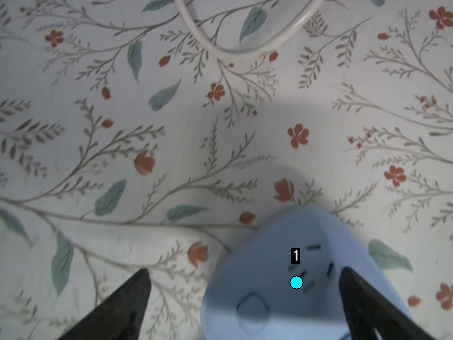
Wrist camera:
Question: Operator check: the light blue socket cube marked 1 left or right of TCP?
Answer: right

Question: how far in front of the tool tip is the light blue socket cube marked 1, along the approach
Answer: 0.005 m

